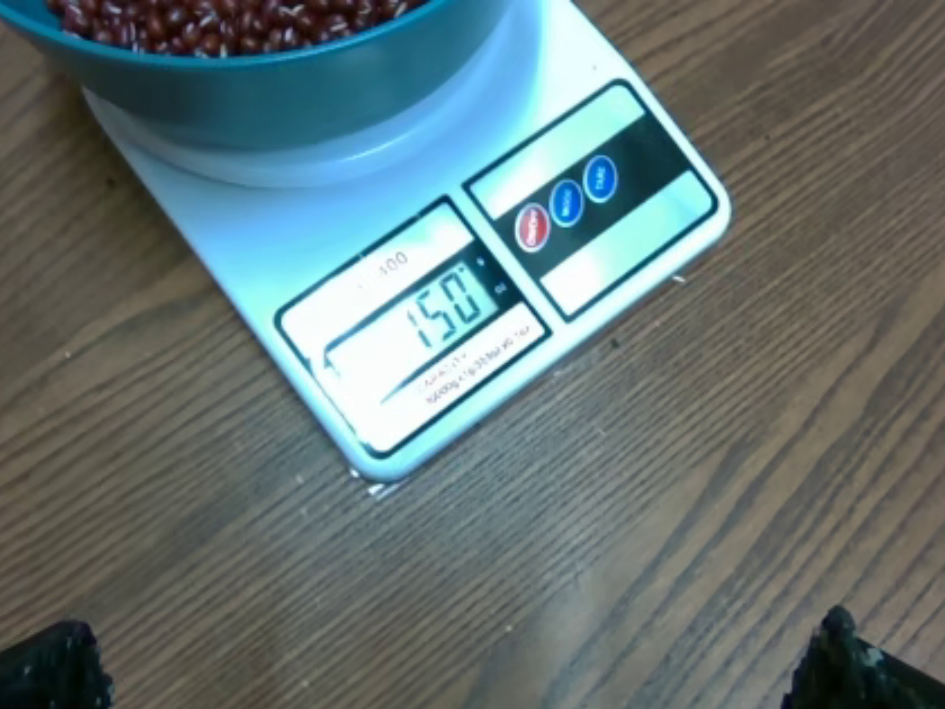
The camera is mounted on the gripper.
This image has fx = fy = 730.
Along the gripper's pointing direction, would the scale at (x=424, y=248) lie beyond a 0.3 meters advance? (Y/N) N
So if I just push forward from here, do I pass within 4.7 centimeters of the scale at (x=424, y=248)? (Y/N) Y
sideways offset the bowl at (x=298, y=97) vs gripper left 3.8 centimeters
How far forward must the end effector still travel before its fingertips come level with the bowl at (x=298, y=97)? about 11.3 centimeters
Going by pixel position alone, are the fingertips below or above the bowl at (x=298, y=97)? below
